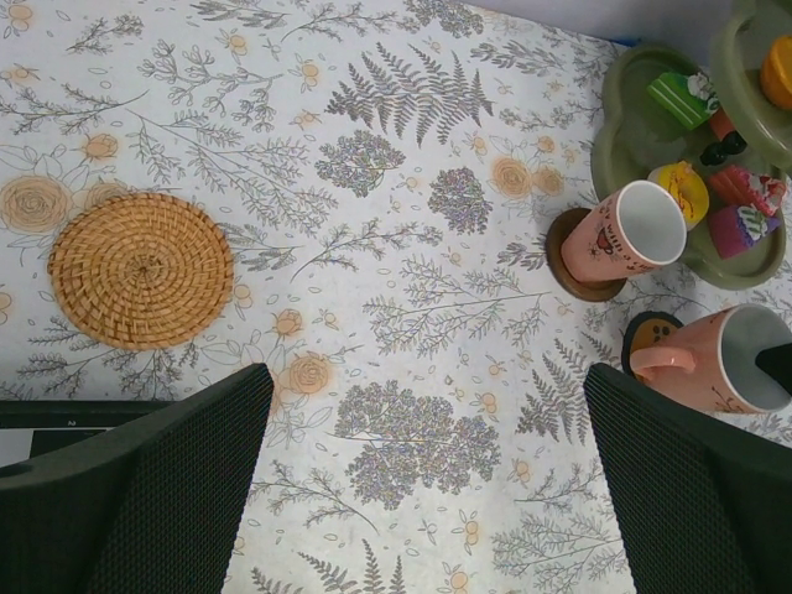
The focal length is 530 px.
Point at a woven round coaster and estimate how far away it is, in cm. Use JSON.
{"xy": [141, 253], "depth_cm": 34.8}
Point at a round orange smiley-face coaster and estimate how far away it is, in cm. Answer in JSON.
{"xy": [652, 324], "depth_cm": 50.3}
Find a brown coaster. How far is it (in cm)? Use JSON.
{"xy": [590, 291], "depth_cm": 47.7}
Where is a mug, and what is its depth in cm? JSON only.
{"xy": [699, 368], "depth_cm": 39.7}
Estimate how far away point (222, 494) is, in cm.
11.3
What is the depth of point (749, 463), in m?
0.077
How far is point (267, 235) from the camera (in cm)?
38.8
